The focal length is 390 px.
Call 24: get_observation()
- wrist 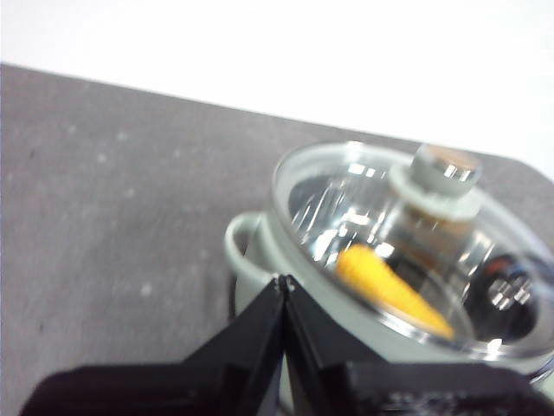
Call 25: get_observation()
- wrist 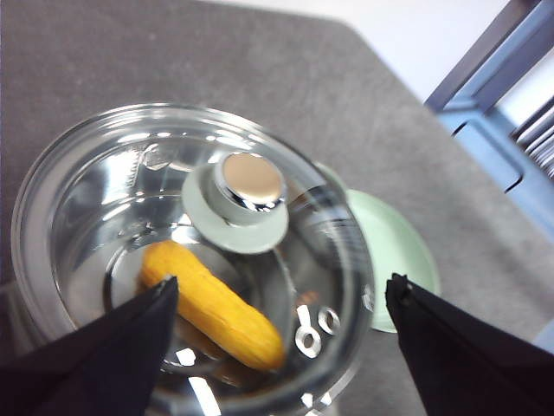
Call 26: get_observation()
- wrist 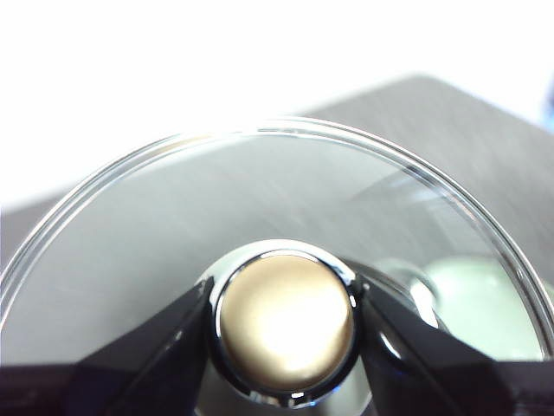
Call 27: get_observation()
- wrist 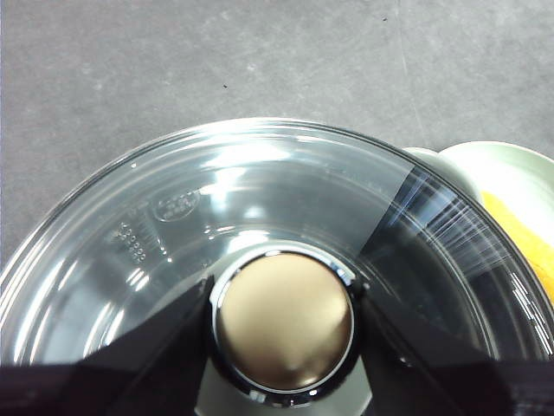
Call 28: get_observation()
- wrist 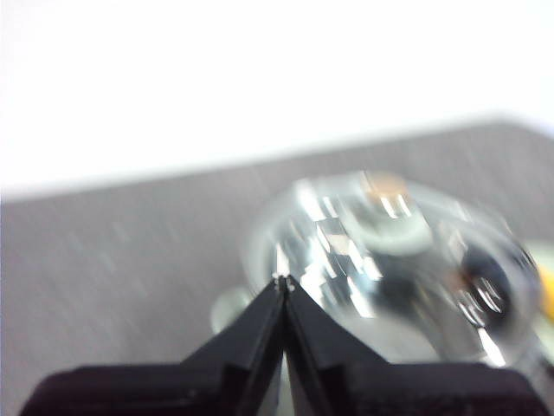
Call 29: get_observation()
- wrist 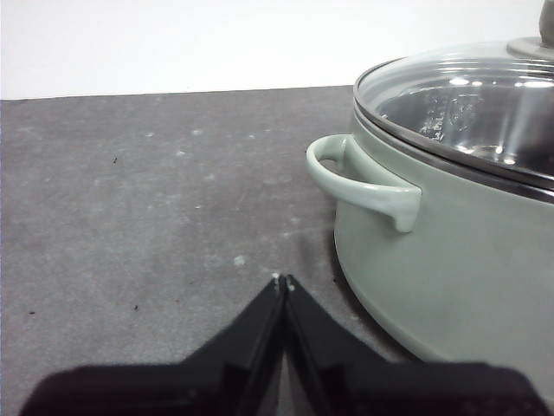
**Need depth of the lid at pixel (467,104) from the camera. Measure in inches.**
It's about 12.6 inches away.

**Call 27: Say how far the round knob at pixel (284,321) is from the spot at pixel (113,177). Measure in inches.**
Looks like 4.6 inches.

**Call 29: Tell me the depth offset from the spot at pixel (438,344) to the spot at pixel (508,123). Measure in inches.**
4.7 inches more distance.

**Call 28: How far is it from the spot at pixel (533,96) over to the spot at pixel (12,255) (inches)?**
It comes to 48.3 inches.

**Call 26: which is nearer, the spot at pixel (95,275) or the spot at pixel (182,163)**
That's the spot at pixel (95,275).

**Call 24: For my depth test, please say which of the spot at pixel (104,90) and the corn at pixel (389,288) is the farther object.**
The farther one is the spot at pixel (104,90).

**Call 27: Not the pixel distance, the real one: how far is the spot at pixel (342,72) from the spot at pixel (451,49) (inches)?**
About 5.8 inches apart.

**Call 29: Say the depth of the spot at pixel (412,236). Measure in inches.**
About 7.7 inches from the camera.

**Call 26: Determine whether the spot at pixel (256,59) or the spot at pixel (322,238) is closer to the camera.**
The spot at pixel (322,238) sits closer.

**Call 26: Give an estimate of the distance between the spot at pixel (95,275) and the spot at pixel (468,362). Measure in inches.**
Roughly 22.6 inches in a straight line.

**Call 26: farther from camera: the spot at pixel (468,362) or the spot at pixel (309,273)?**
The spot at pixel (309,273), it's more distant.

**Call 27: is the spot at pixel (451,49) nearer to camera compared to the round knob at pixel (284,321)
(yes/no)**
no

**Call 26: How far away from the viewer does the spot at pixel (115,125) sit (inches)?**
Somewhere near 26.2 inches.

